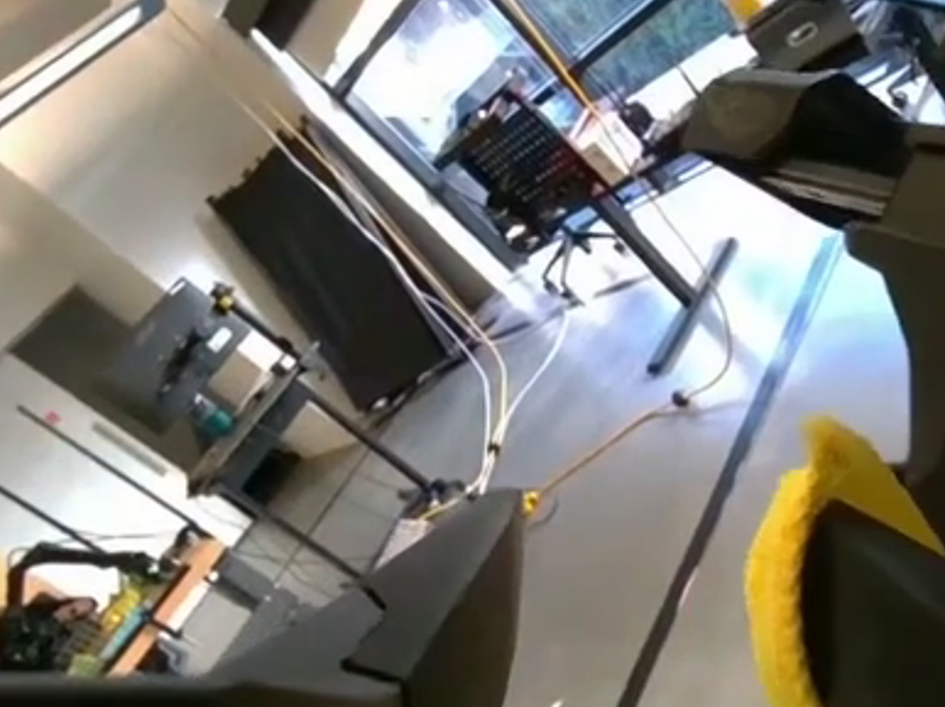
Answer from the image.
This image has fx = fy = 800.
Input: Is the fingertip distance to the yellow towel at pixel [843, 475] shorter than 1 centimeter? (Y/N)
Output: N
